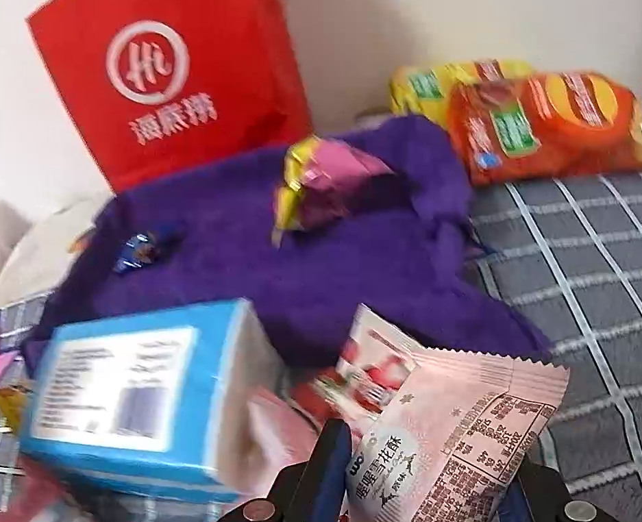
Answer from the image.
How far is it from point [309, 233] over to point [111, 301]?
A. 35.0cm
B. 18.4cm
B
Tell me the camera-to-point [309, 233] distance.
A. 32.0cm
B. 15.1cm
A
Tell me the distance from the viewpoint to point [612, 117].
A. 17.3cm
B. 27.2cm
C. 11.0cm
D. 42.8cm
B
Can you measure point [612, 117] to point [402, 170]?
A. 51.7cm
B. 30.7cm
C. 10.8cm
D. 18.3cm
D
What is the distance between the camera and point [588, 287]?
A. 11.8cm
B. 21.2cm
B
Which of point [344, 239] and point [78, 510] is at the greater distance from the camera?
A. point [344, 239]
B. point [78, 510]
A
